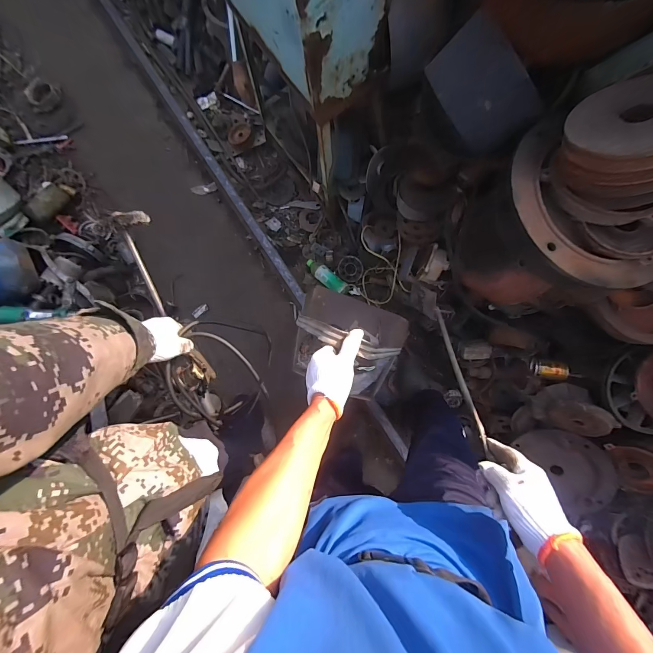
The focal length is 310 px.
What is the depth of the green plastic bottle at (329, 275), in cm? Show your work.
Edges: (307, 260), (345, 293)
Actual span ≈ 21.4 cm
Apparent span = sqrt((345 - 307)^2 + (293 - 260)^2) = 50 px
Distance = focal length * actual span / apparent span = 310 * 21.4 / 50 = 132.7 cm
